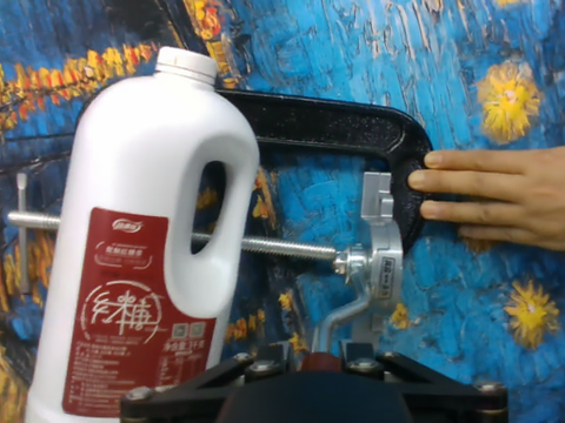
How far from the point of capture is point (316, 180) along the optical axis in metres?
0.45

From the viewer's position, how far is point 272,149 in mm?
439

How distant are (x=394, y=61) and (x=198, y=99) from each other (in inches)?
7.11

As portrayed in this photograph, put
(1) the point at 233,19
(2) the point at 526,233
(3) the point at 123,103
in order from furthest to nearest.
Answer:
1. (1) the point at 233,19
2. (2) the point at 526,233
3. (3) the point at 123,103

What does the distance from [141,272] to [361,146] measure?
0.653ft

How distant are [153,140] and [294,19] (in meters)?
0.18

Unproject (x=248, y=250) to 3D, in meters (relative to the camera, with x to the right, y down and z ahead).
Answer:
(-0.027, 0.031, 0.428)

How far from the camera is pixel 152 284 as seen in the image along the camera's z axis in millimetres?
346

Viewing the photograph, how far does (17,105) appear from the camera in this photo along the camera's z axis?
0.44m

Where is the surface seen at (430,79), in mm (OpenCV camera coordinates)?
(125, -112, 441)

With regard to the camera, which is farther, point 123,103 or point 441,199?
point 441,199

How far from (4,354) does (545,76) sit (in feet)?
1.67

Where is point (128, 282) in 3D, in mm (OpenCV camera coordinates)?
(-95, 44, 341)

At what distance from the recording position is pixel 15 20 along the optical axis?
437mm

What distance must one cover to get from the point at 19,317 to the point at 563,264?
0.46 meters

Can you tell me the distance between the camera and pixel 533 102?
1.454 ft

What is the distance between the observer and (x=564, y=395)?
18.11 inches

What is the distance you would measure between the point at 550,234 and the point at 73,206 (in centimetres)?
33.7

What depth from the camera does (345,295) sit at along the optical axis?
45.3 cm

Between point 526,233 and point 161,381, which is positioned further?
point 526,233

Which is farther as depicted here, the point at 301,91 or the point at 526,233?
the point at 301,91

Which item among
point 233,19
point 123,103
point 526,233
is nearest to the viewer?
point 123,103

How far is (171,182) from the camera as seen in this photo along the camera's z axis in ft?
1.12
